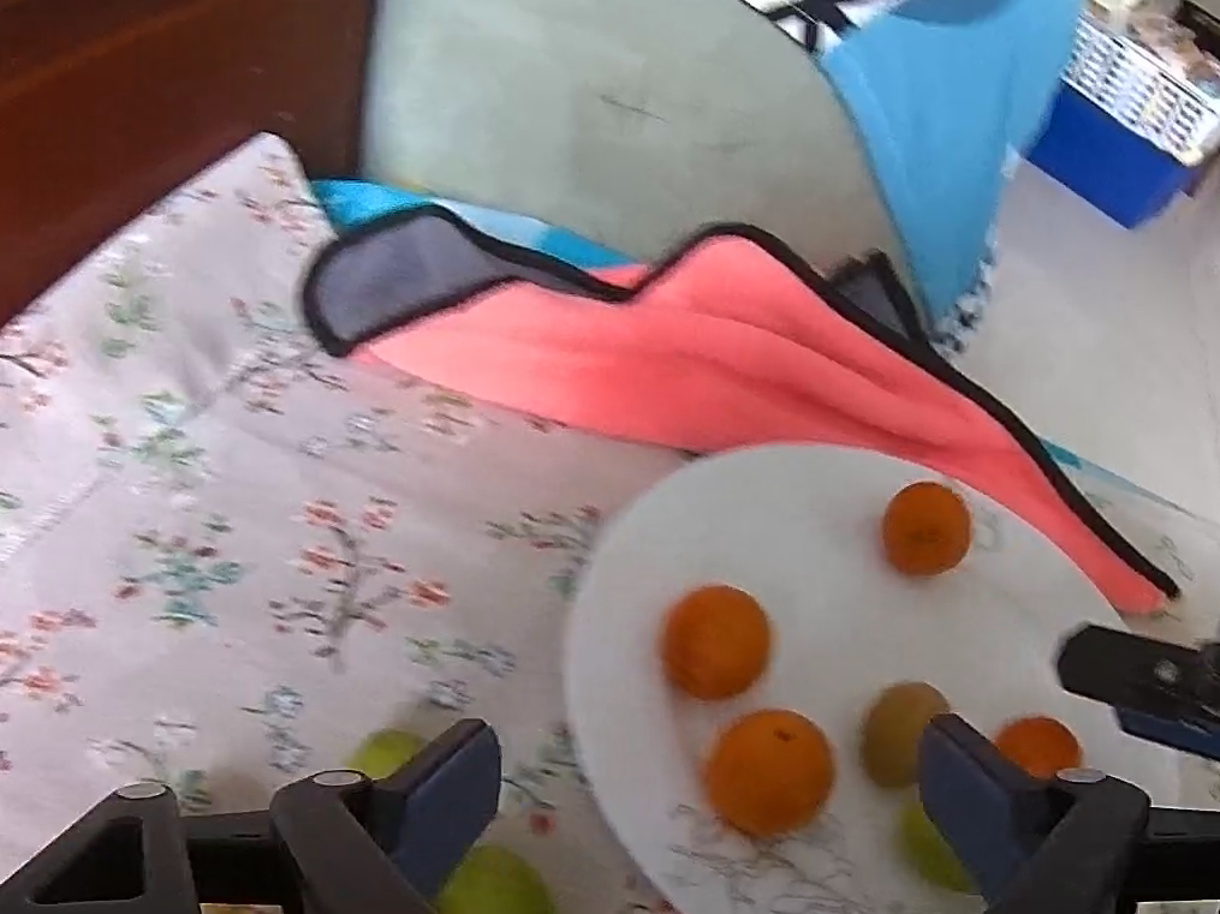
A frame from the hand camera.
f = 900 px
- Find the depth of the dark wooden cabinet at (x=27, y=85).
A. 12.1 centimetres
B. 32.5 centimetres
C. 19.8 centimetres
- C
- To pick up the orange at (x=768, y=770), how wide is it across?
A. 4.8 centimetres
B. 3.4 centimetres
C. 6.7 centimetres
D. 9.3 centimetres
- B
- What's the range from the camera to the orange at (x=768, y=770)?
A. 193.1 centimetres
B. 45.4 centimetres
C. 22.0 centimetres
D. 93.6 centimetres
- C
